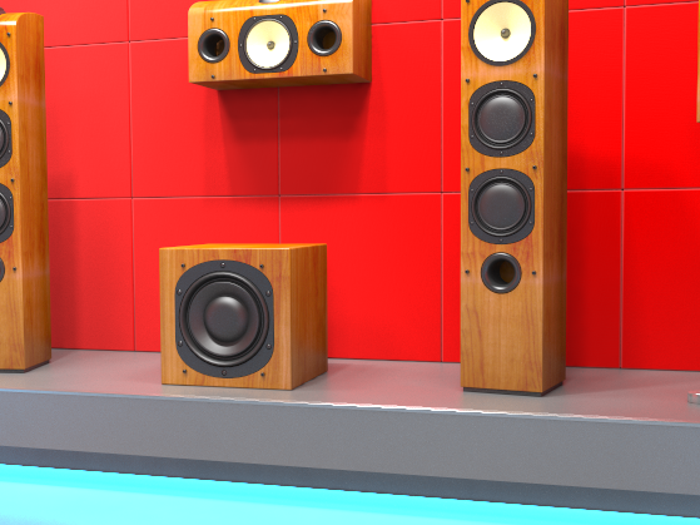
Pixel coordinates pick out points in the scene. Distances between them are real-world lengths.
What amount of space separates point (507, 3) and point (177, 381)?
125cm

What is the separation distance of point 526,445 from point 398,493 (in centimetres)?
42

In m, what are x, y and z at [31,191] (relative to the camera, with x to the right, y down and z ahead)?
(-0.92, -0.21, 3.15)

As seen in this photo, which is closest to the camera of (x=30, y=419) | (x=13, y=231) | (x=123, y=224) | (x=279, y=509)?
(x=279, y=509)

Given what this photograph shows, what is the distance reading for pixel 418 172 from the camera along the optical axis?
331 centimetres

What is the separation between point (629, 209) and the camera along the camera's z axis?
10.4 feet

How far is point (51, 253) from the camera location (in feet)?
11.9

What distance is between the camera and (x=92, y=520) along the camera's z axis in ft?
8.16

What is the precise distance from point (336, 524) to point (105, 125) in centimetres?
167

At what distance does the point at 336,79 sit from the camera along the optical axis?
325cm

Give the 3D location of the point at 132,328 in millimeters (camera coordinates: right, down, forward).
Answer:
(-709, 216, 3569)

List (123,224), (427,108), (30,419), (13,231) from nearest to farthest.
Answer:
(30,419)
(13,231)
(427,108)
(123,224)

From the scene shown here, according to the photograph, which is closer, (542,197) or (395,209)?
(542,197)

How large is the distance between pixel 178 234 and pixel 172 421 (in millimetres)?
958

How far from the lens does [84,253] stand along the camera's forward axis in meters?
3.60

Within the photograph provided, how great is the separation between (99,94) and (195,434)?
1.38m

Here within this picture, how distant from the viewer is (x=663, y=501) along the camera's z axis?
8.58 ft

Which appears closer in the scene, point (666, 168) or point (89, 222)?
point (666, 168)

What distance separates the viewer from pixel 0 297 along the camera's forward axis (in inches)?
121

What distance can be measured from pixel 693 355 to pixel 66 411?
5.59ft

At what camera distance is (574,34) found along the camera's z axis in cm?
319

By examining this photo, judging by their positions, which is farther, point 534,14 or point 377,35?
point 377,35

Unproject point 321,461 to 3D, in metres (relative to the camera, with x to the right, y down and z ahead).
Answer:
(-0.07, 0.47, 2.60)
